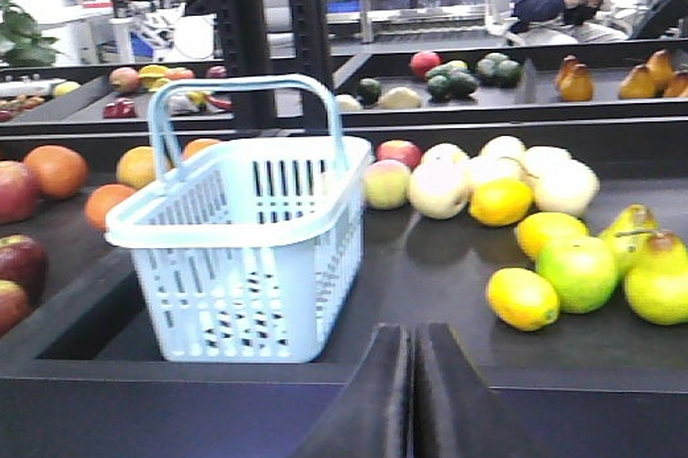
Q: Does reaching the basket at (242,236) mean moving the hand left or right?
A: Left, as far as I can tell.
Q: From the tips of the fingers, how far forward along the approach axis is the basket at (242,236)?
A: 37.5cm in the pointing direction.
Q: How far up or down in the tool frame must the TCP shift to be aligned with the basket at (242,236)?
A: It's 13.4cm down.
